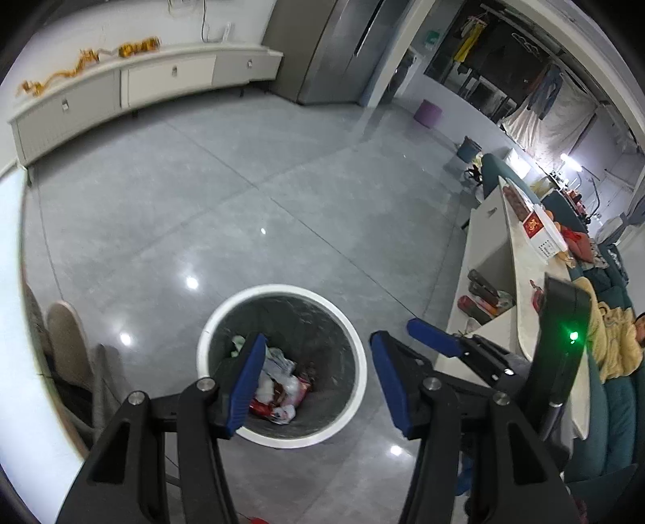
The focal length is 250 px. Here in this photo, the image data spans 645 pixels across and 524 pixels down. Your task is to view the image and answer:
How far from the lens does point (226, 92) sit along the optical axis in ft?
4.499

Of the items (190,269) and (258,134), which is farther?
(258,134)

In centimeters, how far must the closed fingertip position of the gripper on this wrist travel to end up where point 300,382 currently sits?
38.2

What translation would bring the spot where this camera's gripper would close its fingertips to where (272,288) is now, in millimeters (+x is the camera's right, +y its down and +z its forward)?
(-72, -9, 250)

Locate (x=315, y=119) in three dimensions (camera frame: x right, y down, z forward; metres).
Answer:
(-0.025, -1.062, 1.493)

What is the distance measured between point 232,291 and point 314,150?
3.002 ft

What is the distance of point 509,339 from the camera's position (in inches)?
14.71

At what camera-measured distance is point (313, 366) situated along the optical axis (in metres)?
0.461

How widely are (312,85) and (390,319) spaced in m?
1.671

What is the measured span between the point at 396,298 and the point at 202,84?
1584 millimetres

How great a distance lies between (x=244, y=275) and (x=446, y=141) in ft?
11.019

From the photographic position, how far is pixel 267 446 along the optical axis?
250mm

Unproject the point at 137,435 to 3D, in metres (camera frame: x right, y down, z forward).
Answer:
(-0.054, 0.049, 0.046)

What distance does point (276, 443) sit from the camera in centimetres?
25.5

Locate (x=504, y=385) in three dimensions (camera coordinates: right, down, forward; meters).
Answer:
(0.139, 0.086, 0.132)

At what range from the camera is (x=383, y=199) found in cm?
114.7

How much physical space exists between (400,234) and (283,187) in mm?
533

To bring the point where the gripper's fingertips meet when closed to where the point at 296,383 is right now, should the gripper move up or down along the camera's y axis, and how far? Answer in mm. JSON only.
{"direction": "down", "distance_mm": 179}

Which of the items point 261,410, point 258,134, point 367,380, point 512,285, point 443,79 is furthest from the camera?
point 443,79

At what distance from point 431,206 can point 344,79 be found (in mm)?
1354

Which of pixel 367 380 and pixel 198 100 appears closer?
pixel 367 380

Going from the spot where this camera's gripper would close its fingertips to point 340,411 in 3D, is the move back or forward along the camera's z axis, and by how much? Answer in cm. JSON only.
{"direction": "forward", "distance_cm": 18.7}

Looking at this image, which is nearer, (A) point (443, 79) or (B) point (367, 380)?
(B) point (367, 380)

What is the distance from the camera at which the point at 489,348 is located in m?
0.176

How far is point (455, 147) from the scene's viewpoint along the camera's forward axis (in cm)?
277.3

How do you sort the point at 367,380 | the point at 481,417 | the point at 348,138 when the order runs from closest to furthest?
the point at 481,417, the point at 367,380, the point at 348,138

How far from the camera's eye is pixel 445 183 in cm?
165.4
